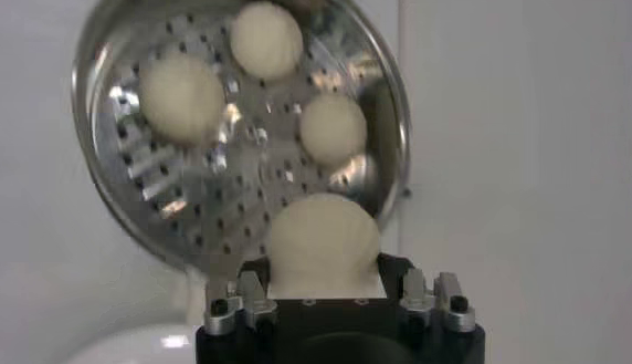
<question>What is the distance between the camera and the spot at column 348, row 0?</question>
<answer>~37.1 centimeters</answer>
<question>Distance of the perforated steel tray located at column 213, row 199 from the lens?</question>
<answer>~34.2 centimeters</answer>
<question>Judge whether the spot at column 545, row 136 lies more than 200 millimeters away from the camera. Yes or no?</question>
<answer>yes</answer>
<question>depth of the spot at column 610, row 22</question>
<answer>~40.2 centimeters</answer>
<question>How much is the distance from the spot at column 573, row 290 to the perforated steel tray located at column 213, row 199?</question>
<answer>~40.0 centimeters</answer>
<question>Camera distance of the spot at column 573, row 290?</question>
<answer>~40.4 centimeters</answer>
